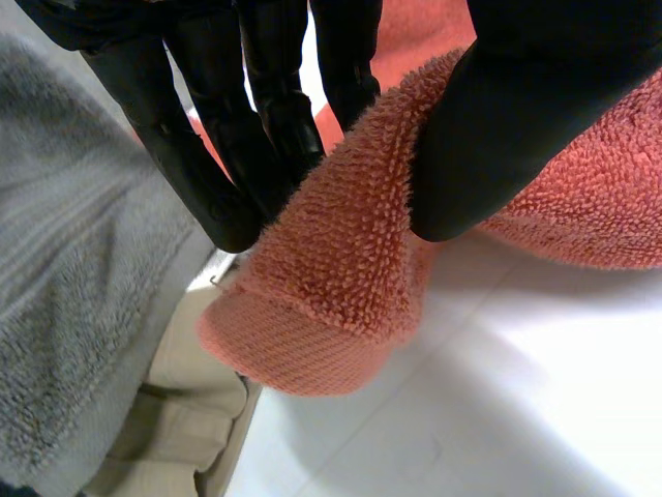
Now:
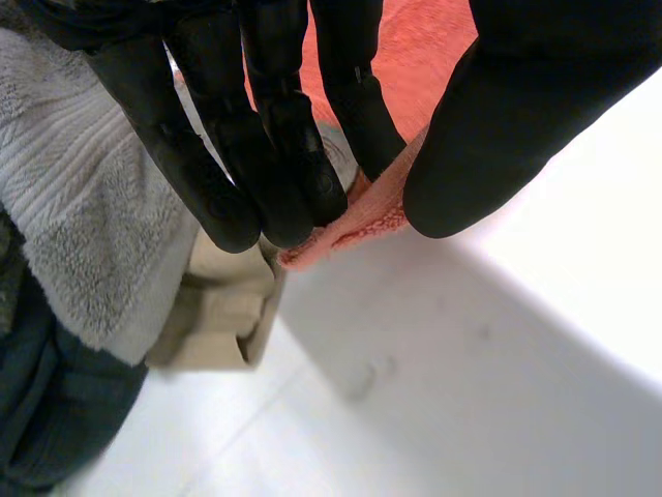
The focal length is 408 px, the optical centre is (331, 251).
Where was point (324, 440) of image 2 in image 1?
out of view
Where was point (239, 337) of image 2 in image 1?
[198, 472]
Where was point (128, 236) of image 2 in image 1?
[77, 344]
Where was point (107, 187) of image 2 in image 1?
[60, 284]
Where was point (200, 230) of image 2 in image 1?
[165, 333]
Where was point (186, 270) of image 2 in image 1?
[145, 381]
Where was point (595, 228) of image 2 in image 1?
[621, 372]
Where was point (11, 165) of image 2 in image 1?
out of view
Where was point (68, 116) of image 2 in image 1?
[28, 203]
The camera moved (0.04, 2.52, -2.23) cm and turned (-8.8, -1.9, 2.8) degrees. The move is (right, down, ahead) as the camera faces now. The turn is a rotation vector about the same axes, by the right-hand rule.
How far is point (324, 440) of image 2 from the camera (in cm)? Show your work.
Match in image 1: out of view, so can't triangulate
Estimated depth ≈ 17.9 cm
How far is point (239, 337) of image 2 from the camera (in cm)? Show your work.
Match in image 1: (198, 472)
Lens distortion: small
Corrected for the turn = (198, 472) rotated by (8.8, 1.9, -2.8) degrees = (230, 400)
Parallax in y = 400 - 337 = 63 px
Pixels from centre = 400 - 251 = 149 px
Depth = (focal length · move down - pixels from centre · move ahead) / parallax = (408 · 2.52 - 149 · (-2.23)) / 63 = (1028.16 - (-332.27)) / 63 = 1360.43 / 63 = 21.6 cm
